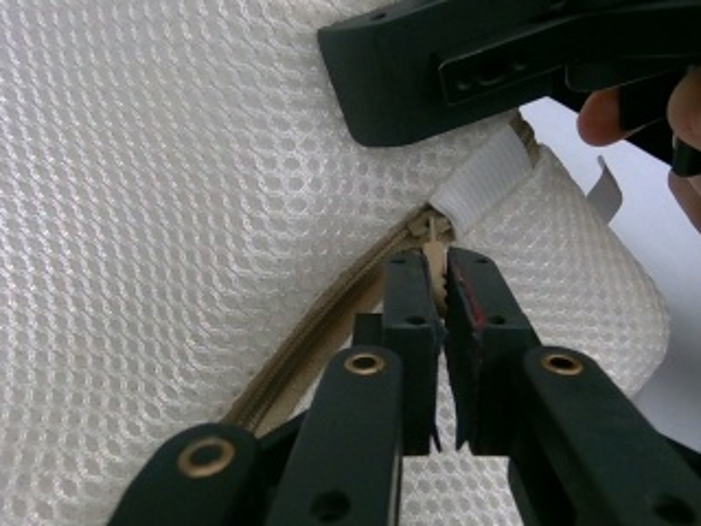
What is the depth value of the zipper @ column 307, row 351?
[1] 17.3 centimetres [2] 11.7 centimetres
[2] 11.7 centimetres
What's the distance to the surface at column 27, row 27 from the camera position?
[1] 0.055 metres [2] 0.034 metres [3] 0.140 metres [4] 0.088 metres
[3] 0.140 metres
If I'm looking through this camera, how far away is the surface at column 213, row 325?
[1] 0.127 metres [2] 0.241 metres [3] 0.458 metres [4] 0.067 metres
[1] 0.127 metres
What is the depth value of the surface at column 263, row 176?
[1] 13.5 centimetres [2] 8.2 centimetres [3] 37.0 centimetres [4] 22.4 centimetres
[1] 13.5 centimetres
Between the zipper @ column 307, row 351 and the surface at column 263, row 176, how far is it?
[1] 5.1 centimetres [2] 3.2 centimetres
[1] 5.1 centimetres
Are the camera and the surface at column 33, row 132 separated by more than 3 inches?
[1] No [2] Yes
[2] Yes
